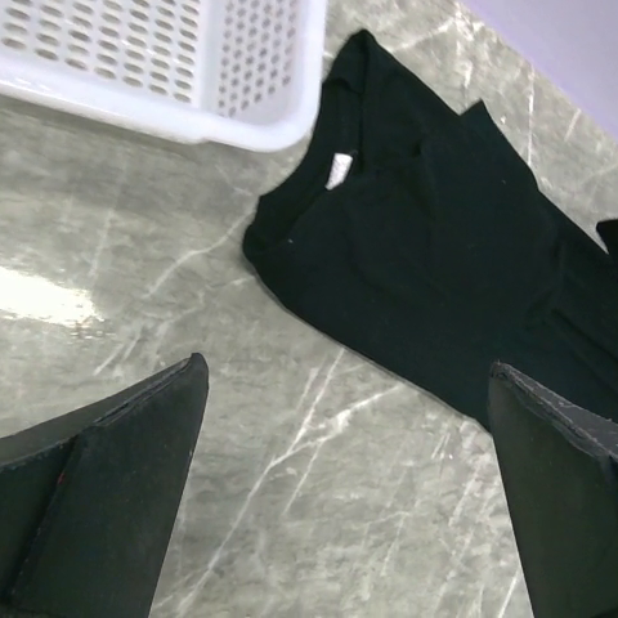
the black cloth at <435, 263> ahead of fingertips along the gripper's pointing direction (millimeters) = 240
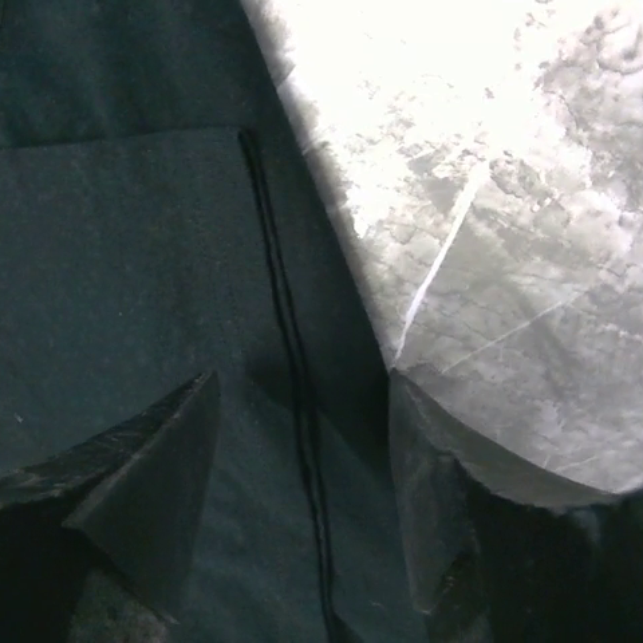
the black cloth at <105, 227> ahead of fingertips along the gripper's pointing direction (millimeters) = 41
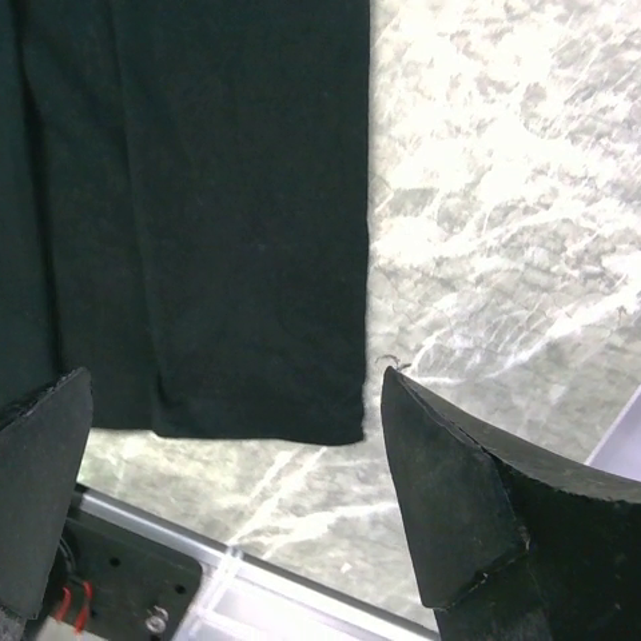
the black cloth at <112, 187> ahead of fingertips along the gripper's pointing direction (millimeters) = 120
